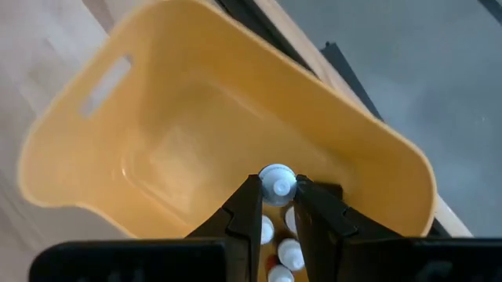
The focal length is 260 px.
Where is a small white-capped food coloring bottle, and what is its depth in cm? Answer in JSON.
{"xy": [276, 182], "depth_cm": 10.4}
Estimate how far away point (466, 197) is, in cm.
107.9
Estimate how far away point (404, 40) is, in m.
1.142
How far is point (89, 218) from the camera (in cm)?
20.3
